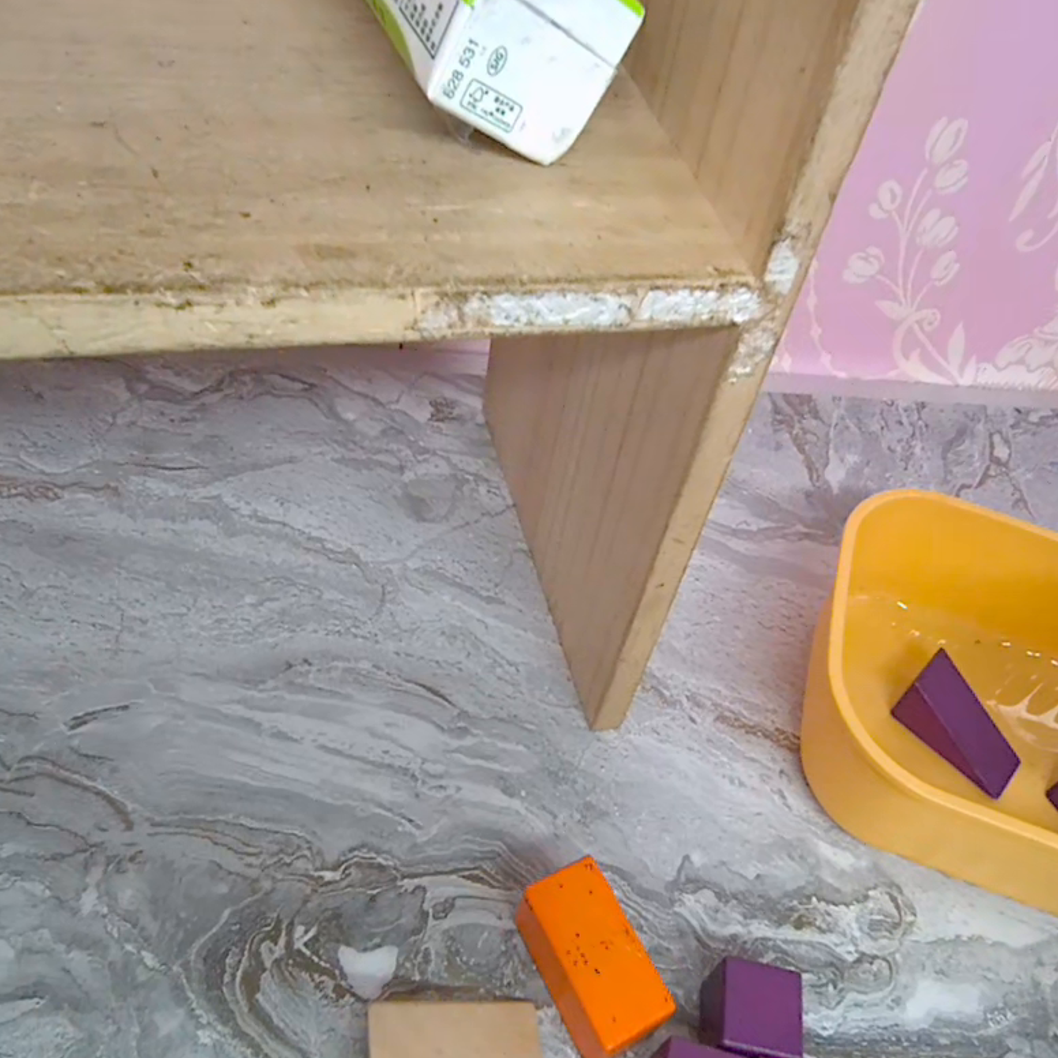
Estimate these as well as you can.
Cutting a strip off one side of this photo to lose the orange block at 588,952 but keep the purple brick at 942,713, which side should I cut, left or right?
left
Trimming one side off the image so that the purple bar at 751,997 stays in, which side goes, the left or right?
left
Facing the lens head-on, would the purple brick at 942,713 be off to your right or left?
left
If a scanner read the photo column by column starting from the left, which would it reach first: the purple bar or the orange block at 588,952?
the orange block
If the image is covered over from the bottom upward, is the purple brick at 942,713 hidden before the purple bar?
no
